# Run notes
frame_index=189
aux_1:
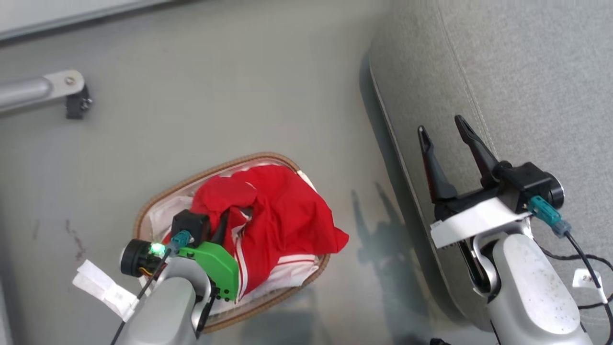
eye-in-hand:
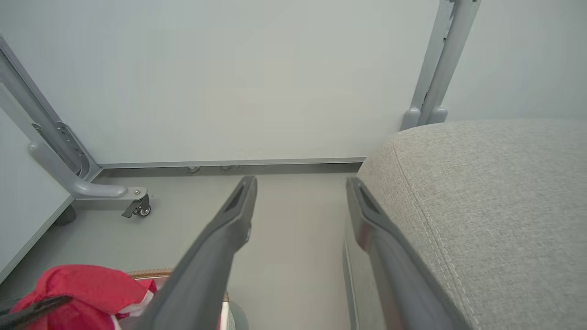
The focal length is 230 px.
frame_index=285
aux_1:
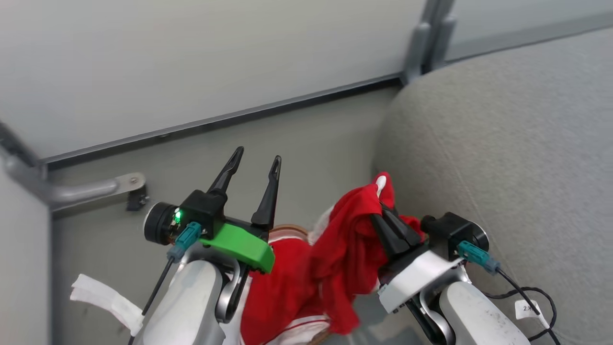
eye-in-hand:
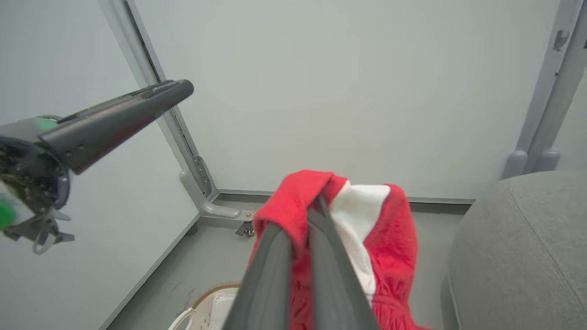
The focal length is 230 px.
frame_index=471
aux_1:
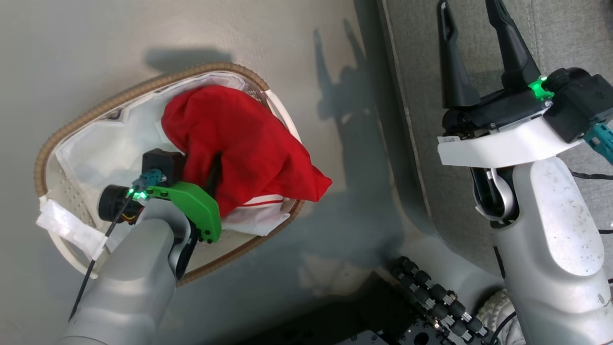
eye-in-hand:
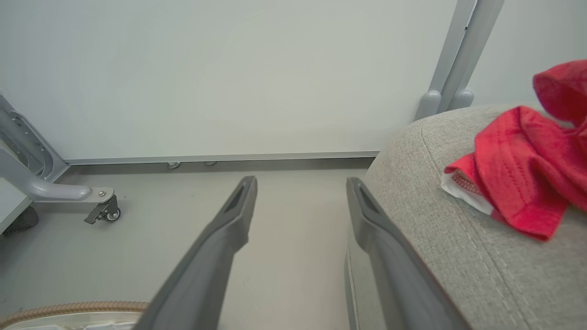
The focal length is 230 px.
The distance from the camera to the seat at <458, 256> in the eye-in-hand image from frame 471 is 0.131 m.
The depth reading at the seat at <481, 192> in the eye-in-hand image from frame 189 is 0.207 m.
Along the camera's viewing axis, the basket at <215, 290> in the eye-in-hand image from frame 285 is 0.461 m out.
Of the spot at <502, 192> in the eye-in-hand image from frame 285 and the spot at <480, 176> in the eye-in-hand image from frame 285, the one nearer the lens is the spot at <502, 192> in the eye-in-hand image from frame 285.
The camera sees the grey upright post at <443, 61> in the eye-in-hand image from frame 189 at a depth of 0.493 m.
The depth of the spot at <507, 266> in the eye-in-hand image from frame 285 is 0.261 m.
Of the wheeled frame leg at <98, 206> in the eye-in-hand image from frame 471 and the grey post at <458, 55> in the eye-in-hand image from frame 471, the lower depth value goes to the grey post.
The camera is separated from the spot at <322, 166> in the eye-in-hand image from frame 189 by 0.759 m.
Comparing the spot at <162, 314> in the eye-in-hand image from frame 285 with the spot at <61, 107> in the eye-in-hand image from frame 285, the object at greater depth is the spot at <162, 314> in the eye-in-hand image from frame 285.
